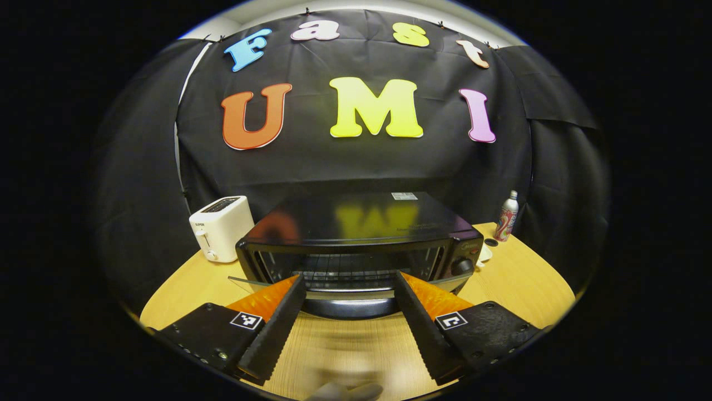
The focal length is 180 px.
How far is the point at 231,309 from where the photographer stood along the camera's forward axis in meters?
0.06

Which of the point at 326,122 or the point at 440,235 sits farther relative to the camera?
the point at 326,122

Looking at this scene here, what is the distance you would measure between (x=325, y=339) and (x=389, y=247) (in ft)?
0.68

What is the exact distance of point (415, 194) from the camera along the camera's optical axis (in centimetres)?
34.8

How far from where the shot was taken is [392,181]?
618 mm

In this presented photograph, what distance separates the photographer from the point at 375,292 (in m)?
0.14

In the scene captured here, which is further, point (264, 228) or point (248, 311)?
point (264, 228)

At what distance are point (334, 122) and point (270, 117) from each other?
23.9 centimetres

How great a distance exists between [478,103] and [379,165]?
0.59m

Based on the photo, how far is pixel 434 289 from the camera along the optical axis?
10.8 cm

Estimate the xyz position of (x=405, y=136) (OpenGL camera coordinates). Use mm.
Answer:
(183, 281, -575)

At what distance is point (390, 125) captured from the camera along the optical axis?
0.56 meters

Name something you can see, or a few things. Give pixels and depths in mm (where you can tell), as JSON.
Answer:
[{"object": "white toaster", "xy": [222, 228], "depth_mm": 340}, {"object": "electric oven", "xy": [356, 245], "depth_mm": 176}, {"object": "wooden table", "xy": [517, 284]}, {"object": "can", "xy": [507, 216], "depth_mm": 388}, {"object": "knob", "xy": [461, 267], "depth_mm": 182}, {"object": "oven door", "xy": [351, 306]}]

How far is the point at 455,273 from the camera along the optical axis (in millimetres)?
190

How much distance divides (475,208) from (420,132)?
0.45 m

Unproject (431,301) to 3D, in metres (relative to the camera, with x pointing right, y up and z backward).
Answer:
(0.050, -0.071, -0.093)

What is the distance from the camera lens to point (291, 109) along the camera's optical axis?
1.708ft

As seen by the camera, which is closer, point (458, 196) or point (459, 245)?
point (459, 245)
